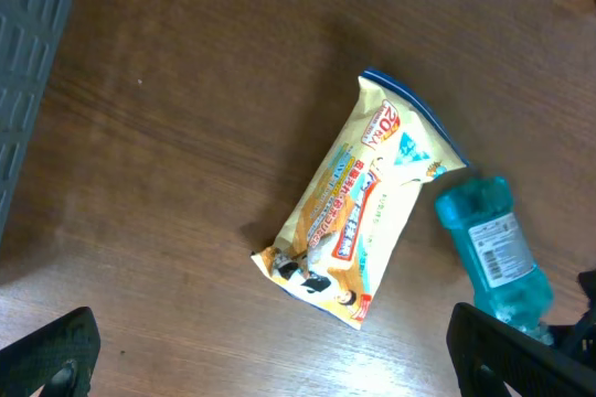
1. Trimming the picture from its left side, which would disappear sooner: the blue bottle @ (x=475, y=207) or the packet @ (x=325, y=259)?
The packet.
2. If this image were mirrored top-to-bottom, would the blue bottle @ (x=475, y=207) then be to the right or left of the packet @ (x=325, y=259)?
Right.
